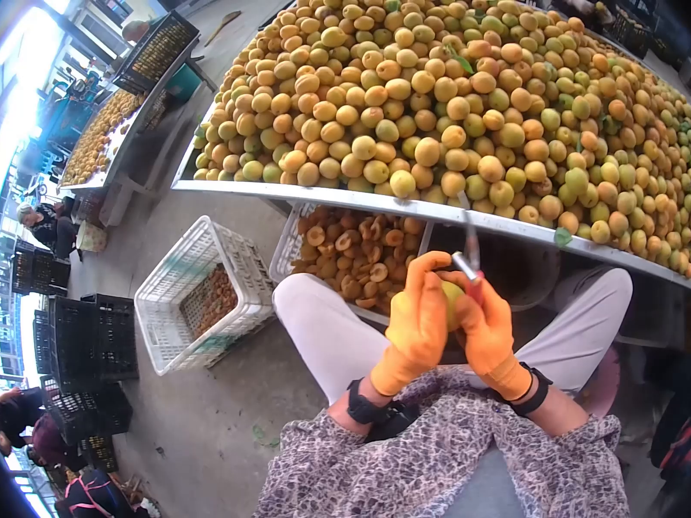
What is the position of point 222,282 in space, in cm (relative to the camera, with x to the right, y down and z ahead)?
(-48.4, 9.4, 96.4)

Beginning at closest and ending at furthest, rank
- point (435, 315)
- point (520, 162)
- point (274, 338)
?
point (435, 315)
point (520, 162)
point (274, 338)

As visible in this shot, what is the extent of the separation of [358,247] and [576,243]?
19.65 inches

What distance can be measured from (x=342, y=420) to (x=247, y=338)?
70.7cm

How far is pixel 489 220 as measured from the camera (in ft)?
1.24

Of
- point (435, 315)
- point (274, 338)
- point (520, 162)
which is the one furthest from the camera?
point (274, 338)

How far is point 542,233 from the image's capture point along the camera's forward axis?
348 millimetres

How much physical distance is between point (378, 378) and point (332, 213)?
52.1 cm

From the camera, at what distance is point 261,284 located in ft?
2.76

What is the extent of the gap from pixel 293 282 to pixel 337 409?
27.0 centimetres

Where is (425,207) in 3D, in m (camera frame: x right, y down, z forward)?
(0.129, -0.083, 0.409)

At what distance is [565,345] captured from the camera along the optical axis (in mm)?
321

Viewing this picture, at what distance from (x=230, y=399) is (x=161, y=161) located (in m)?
1.25

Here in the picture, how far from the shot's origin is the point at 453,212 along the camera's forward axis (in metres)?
0.39

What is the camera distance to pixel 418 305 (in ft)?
0.80

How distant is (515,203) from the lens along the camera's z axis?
384 mm

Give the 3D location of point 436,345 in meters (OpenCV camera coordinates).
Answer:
(0.088, 0.083, 0.235)

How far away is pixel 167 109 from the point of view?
1378 mm

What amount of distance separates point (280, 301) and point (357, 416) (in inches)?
11.35

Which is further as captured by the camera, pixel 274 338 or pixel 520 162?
pixel 274 338

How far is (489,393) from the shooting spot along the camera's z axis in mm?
255
